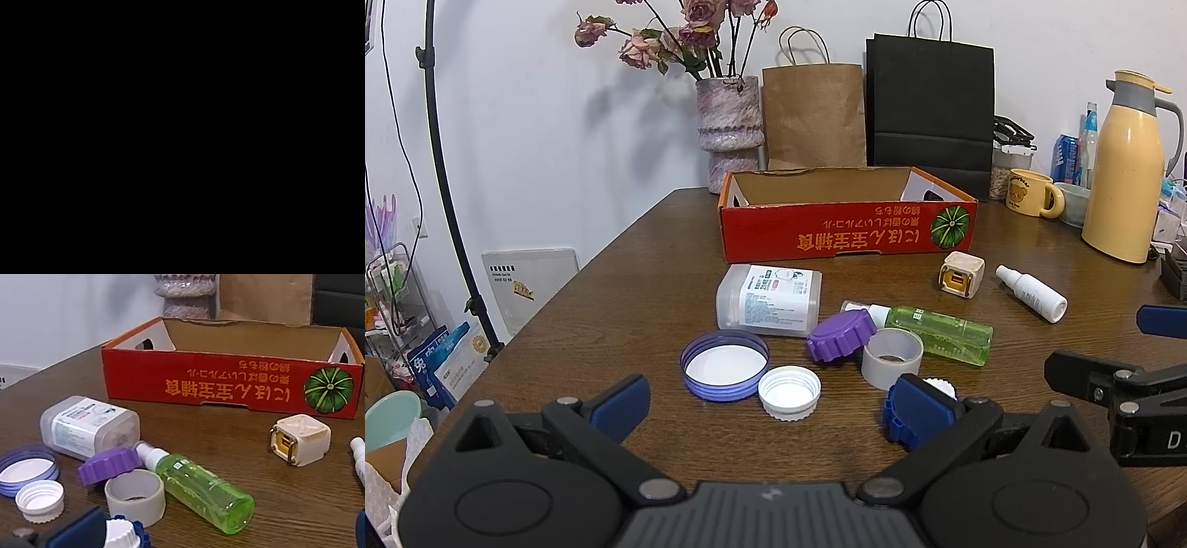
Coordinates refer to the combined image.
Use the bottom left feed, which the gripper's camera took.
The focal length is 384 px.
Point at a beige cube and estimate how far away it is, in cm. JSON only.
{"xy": [301, 439], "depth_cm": 34.5}
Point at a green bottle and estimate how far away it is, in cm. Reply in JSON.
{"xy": [206, 491], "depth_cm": 27.4}
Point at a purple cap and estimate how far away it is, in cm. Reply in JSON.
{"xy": [109, 460], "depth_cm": 28.9}
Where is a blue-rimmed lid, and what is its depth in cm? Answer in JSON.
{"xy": [24, 468], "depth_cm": 33.1}
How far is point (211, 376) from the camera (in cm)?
46.0
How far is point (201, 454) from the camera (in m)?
0.38
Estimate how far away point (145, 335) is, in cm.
59.4
